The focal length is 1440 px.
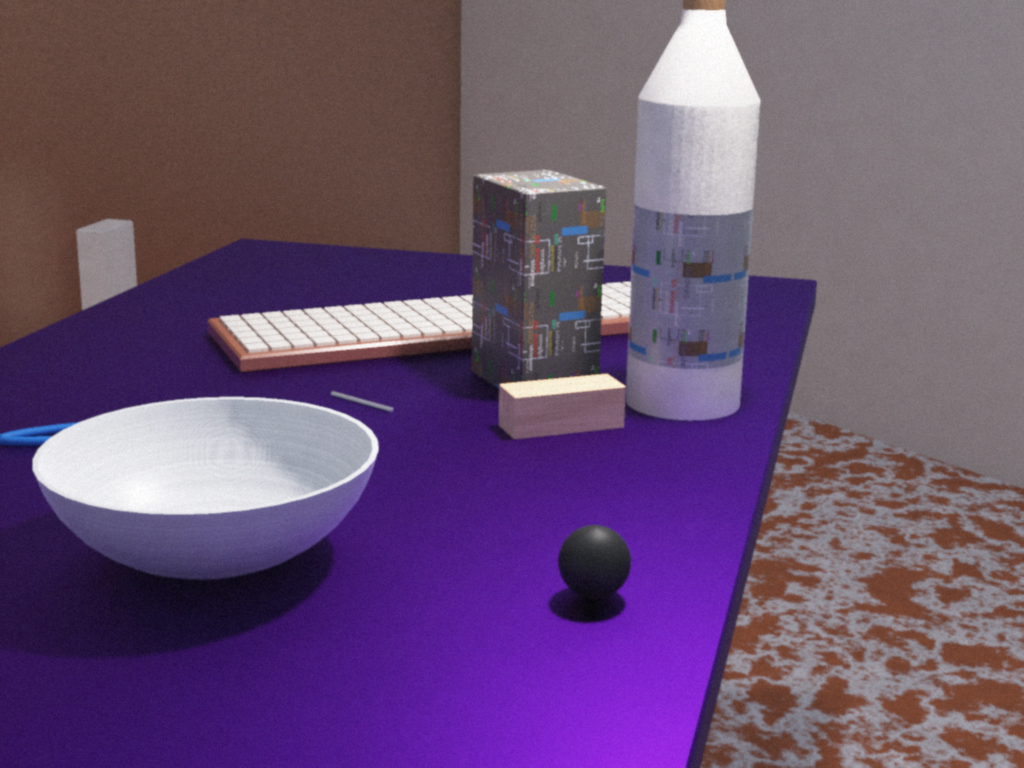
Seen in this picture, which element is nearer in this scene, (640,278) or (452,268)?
(640,278)

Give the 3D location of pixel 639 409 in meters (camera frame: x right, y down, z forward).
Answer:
(0.097, 0.019, 1.096)

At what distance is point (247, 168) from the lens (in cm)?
432.6

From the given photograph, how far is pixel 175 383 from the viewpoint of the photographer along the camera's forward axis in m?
1.145

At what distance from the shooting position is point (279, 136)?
14.332ft

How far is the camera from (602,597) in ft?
2.558

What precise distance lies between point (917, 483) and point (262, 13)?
90.54 inches

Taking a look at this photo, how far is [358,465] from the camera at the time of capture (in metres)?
0.856

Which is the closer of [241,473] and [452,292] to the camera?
[241,473]

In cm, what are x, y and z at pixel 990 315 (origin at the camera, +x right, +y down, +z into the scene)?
(111.0, -15.9, 335.0)

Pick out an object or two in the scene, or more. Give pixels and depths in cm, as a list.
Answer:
- block (561, 406): 103.7 cm
- ball (594, 561): 76.6 cm

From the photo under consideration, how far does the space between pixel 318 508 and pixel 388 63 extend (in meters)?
3.942

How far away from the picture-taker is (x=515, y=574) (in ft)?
2.675

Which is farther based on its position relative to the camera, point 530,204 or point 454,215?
point 454,215

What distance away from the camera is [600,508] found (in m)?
0.911

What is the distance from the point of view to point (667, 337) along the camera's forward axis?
1.064 meters

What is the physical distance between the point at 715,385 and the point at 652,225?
0.129 metres
